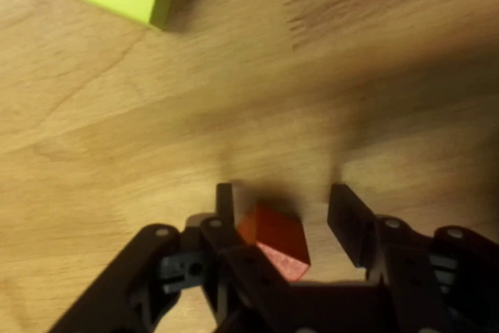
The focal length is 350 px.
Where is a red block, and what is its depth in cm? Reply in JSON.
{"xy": [269, 230], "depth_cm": 16.5}
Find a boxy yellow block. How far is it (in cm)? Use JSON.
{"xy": [143, 6], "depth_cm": 11.8}
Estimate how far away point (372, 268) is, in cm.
11.6
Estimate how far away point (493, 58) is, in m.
0.140
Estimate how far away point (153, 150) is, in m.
0.174
